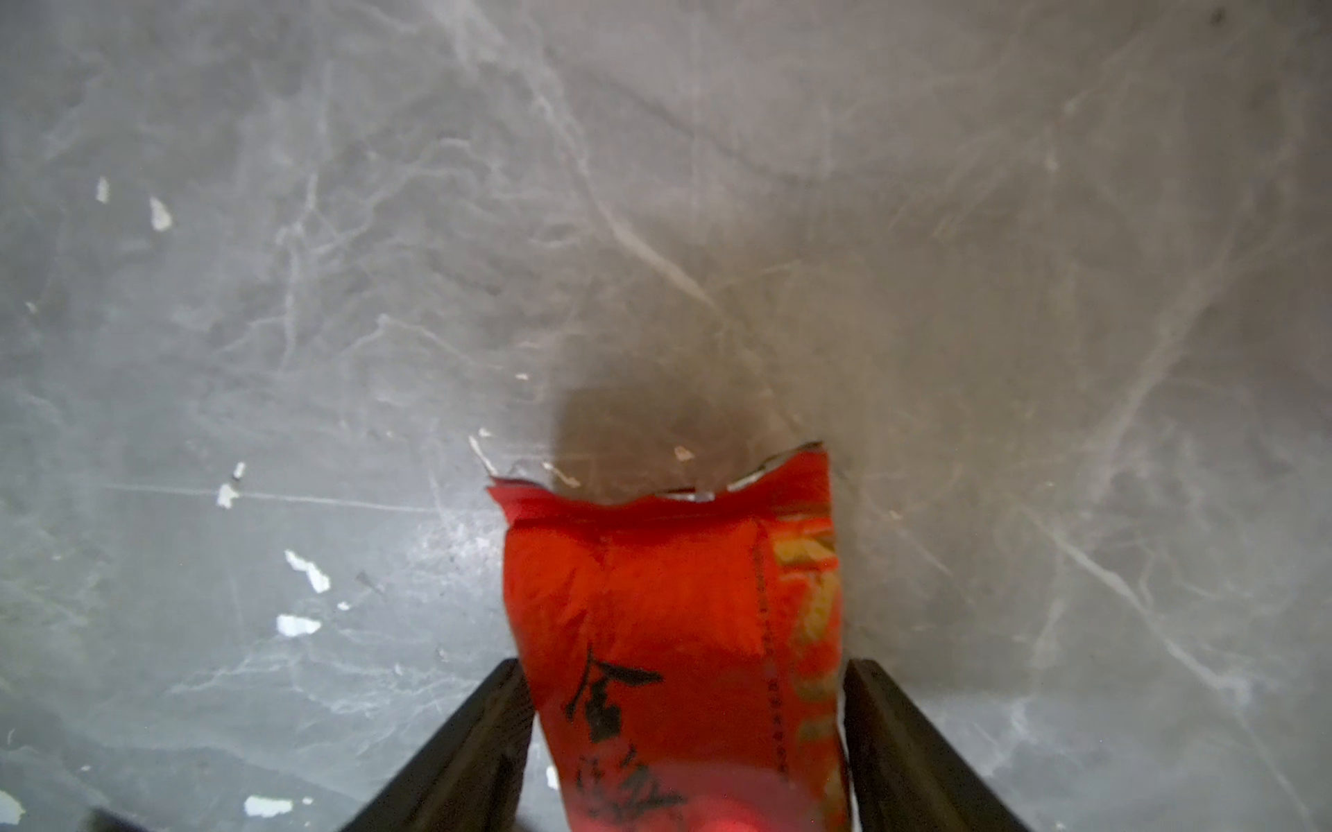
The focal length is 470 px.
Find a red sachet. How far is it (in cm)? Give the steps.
Position in the image: (673, 602)
Opposite edges: (525, 672), (839, 636)
Size in pixels = sqrt((839 - 525)**2 + (672 - 636)**2) = 316 px
Physical size ~ 5.1 cm
Distance from the camera = focal length * physical size / size in pixels = 470 * 5.1 / 316 = 7.6 cm
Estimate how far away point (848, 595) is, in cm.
10.2
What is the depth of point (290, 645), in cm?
10.9
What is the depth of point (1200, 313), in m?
0.086
